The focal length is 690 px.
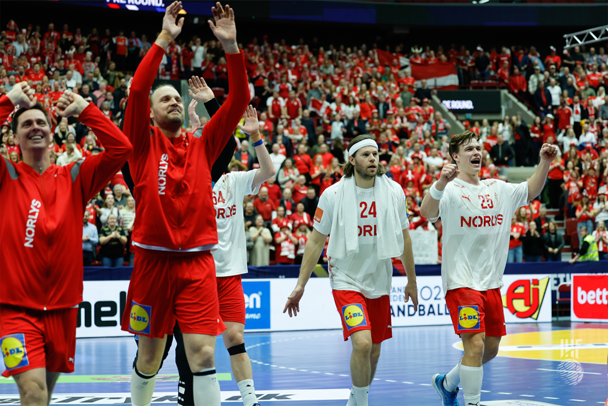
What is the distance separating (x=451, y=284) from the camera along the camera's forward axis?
6.55 metres

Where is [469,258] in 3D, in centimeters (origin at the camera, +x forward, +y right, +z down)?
(662, 159, 53)

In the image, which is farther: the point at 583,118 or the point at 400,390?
the point at 583,118

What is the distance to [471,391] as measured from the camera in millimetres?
6273

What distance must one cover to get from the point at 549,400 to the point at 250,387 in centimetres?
328

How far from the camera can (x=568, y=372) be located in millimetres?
9375

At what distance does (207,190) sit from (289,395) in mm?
3898

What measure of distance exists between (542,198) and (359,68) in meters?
8.25

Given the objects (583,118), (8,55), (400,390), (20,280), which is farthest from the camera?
(583,118)

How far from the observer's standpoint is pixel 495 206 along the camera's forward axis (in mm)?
6746

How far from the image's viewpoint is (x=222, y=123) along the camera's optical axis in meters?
4.97

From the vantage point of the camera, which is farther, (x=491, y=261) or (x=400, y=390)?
(x=400, y=390)

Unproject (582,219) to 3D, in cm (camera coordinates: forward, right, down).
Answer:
(1938, 784, 47)

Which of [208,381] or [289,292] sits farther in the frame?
[289,292]

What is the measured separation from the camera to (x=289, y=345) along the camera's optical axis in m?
12.8

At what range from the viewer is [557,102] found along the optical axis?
1056 inches

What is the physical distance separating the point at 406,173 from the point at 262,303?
20.4 ft

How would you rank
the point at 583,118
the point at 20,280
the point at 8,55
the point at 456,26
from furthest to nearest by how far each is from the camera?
the point at 456,26 > the point at 583,118 > the point at 8,55 > the point at 20,280

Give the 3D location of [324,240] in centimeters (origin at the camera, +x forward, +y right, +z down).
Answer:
(674, 20, 37)

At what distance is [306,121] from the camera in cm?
2125

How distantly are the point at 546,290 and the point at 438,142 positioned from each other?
7.16 meters

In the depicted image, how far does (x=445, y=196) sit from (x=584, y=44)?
84.9 ft

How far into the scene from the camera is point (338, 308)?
6.30 meters
